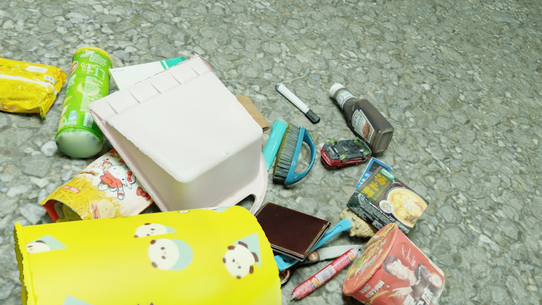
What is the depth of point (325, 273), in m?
0.712
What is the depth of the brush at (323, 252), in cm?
75.8
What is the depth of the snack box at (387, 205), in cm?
80.0
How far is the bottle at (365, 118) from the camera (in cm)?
97.7
